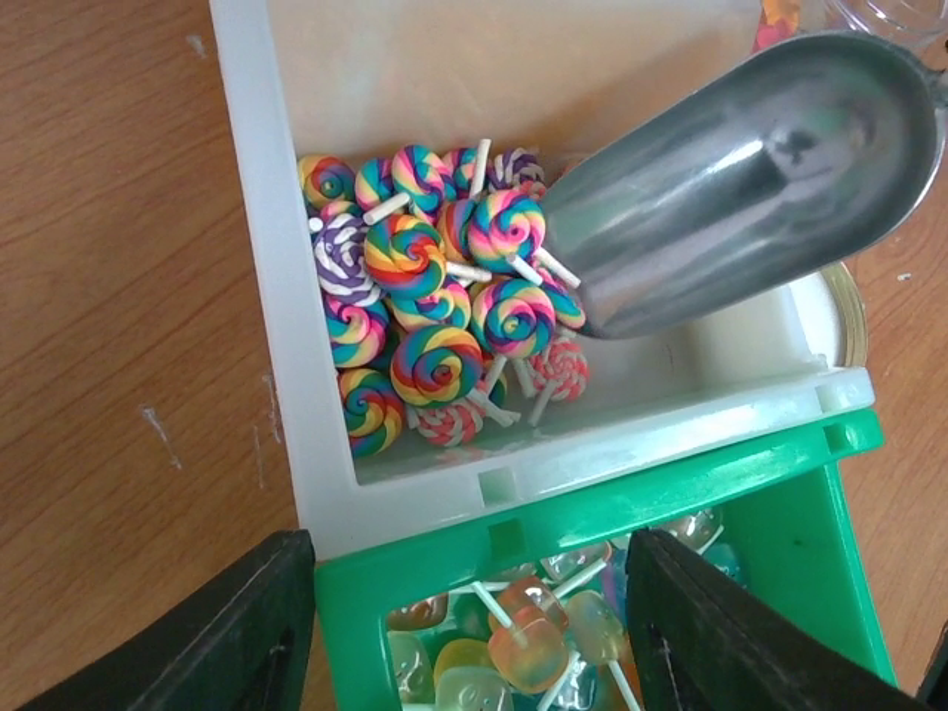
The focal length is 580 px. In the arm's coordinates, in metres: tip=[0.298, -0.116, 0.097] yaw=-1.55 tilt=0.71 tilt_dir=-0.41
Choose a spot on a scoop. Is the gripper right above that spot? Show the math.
Scoop: pixel (802, 156)
Where the gripper would land: (455, 559)
Offset right in the picture ≈ 0.089 m
Offset up in the picture ≈ 0.094 m
Picture right, in the arm's axes = (cos(yaw), sin(yaw)) = (cos(-1.55), sin(-1.55)) = (0.021, -1.000)
Picture up, in the arm's axes = (-sin(yaw), cos(yaw)) = (1.000, 0.021)
Move = offset right × picture right + offset up × picture up = 0.089 × (0.021, -1.000) + 0.094 × (1.000, 0.021) = (0.096, -0.087) m
New position = tip + move = (0.298, -0.116) + (0.096, -0.087) = (0.394, -0.203) m
Distance to move = √(0.096² + (-0.087)²) = 0.130 m
Lined up (within 0.02 m)? 0.130 ≥ 0.02, so no
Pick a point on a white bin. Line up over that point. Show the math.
White bin: pixel (353, 80)
Where the gripper would land: (455, 559)
Offset right in the picture ≈ -0.019 m
Offset up in the picture ≈ 0.113 m
Picture right, in the arm's axes = (cos(yaw), sin(yaw)) = (cos(-1.55), sin(-1.55)) = (0.021, -1.000)
Picture up, in the arm's axes = (-sin(yaw), cos(yaw)) = (1.000, 0.021)
Move = offset right × picture right + offset up × picture up = -0.019 × (0.021, -1.000) + 0.113 × (1.000, 0.021) = (0.113, 0.021) m
New position = tip + move = (0.298, -0.116) + (0.113, 0.021) = (0.411, -0.095) m
Distance to move = √(0.113² + 0.021²) = 0.115 m
Lined up before the move (within 0.02 m)? 0.115 ≥ 0.02, so no
